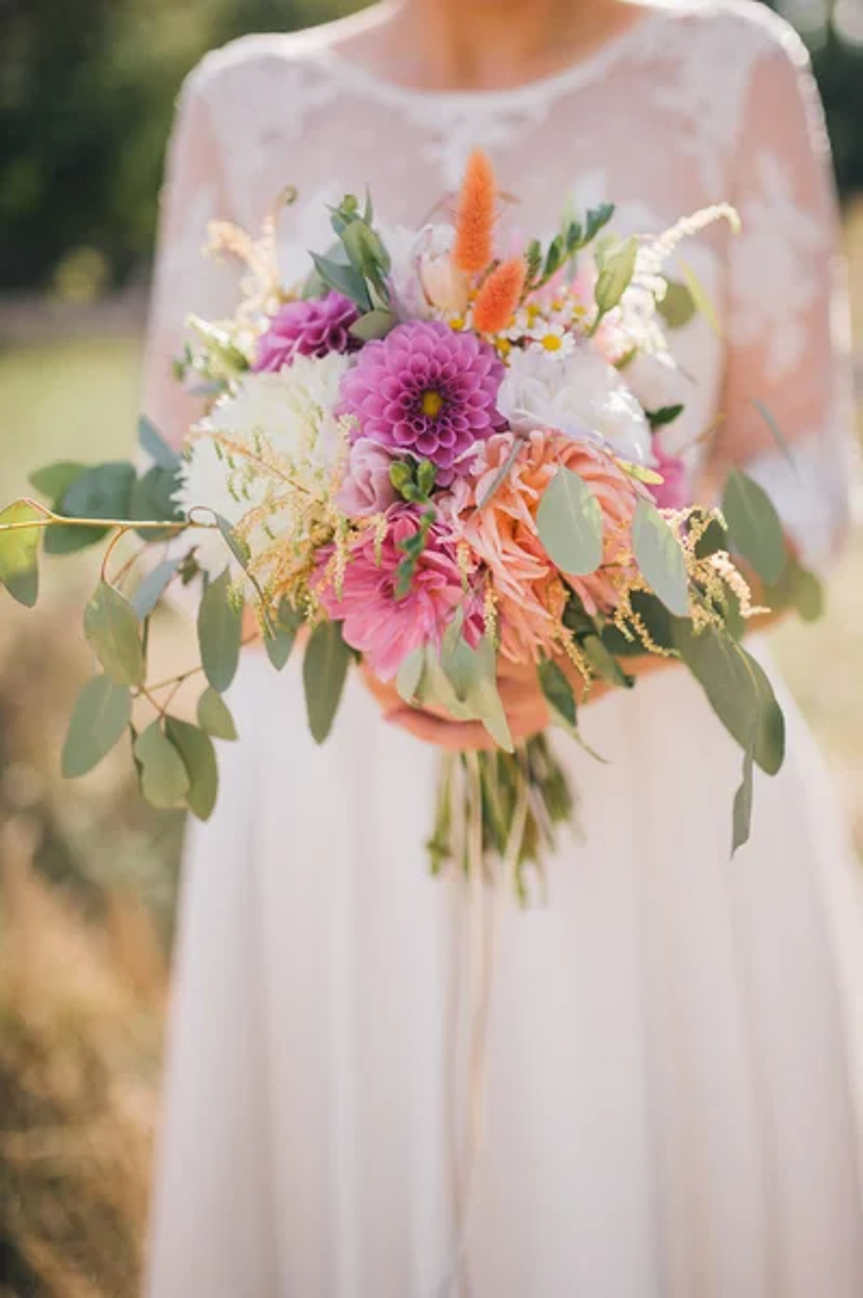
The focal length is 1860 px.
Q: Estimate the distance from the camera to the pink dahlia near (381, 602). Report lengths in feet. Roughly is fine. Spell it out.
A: Three feet
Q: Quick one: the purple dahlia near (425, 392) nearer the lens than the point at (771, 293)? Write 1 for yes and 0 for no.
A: 1
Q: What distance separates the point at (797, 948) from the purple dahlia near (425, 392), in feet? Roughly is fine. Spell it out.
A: Two feet
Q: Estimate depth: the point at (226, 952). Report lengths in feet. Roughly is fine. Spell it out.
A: Five feet
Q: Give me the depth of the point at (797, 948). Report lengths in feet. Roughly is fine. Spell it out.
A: Five feet
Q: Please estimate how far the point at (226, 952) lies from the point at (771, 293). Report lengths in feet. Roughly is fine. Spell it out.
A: Two feet
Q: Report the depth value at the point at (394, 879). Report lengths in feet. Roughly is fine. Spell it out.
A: Five feet
